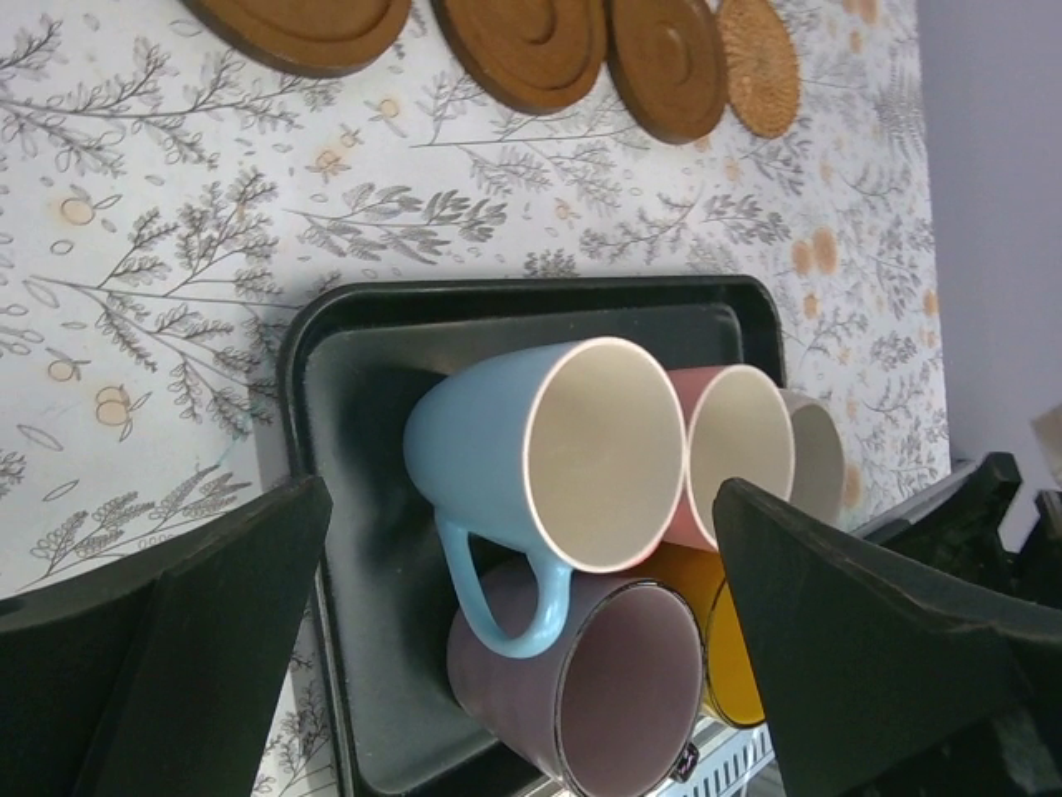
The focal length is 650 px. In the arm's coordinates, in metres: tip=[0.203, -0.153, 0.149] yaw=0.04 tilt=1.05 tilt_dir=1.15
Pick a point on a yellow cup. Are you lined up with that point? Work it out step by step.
Yellow cup: pixel (691, 572)
Going straight down, the gripper lands at: (313, 457)
Error right in the picture ~ 0.165 m
Error up in the picture ~ -0.059 m
Picture right, in the arm's axes = (cos(yaw), sin(yaw)) = (cos(0.04), sin(0.04)) = (0.999, 0.040)
Picture up, in the arm's axes = (-sin(yaw), cos(yaw)) = (-0.040, 0.999)
Move = error right * picture right + error up * picture up = 0.165 * (0.999, 0.040) + (-0.059) * (-0.040, 0.999) = (0.167, -0.052) m
New position = tip + move = (0.203, -0.153) + (0.167, -0.052) = (0.370, -0.205) m
Length of the move = sqrt(0.167**2 + (-0.052)**2) = 0.175 m
Lined up (within 0.02 m)? 0.175 >= 0.02, so no
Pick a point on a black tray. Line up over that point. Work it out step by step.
Black tray: pixel (367, 349)
Going straight down, the gripper lands at: (313, 457)
Error right in the picture ~ 0.027 m
Error up in the picture ~ 0.045 m
Picture right, in the arm's axes = (cos(yaw), sin(yaw)) = (cos(0.04), sin(0.04)) = (0.999, 0.040)
Picture up, in the arm's axes = (-sin(yaw), cos(yaw)) = (-0.040, 0.999)
Move = error right * picture right + error up * picture up = 0.027 * (0.999, 0.040) + 0.045 * (-0.040, 0.999) = (0.025, 0.046) m
New position = tip + move = (0.203, -0.153) + (0.025, 0.046) = (0.228, -0.107) m
Length of the move = sqrt(0.025**2 + 0.046**2) = 0.052 m
Lined up before the move (within 0.02 m)? 0.052 >= 0.02, so no
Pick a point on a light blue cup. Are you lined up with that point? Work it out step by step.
Light blue cup: pixel (548, 452)
Going straight down, the gripper lands at: (313, 457)
Error right in the picture ~ 0.092 m
Error up in the picture ~ 0.000 m
Picture right, in the arm's axes = (cos(yaw), sin(yaw)) = (cos(0.04), sin(0.04)) = (0.999, 0.040)
Picture up, in the arm's axes = (-sin(yaw), cos(yaw)) = (-0.040, 0.999)
Move = error right * picture right + error up * picture up = 0.092 * (0.999, 0.040) + 0.000 * (-0.040, 0.999) = (0.092, 0.004) m
New position = tip + move = (0.203, -0.153) + (0.092, 0.004) = (0.295, -0.149) m
Length of the move = sqrt(0.092**2 + 0.004**2) = 0.092 m
Lined up (within 0.02 m)? 0.092 >= 0.02, so no
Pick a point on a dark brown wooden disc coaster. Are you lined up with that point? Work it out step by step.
Dark brown wooden disc coaster: pixel (316, 37)
Going straight down, the gripper lands at: (313, 457)
Error right in the picture ~ 0.000 m
Error up in the picture ~ 0.169 m
Picture right, in the arm's axes = (cos(yaw), sin(yaw)) = (cos(0.04), sin(0.04)) = (0.999, 0.040)
Picture up, in the arm's axes = (-sin(yaw), cos(yaw)) = (-0.040, 0.999)
Move = error right * picture right + error up * picture up = 0.000 * (0.999, 0.040) + 0.169 * (-0.040, 0.999) = (-0.007, 0.169) m
New position = tip + move = (0.203, -0.153) + (-0.007, 0.169) = (0.196, 0.016) m
Length of the move = sqrt((-0.007)**2 + 0.169**2) = 0.169 m
Lined up (within 0.02 m)? 0.169 >= 0.02, so no
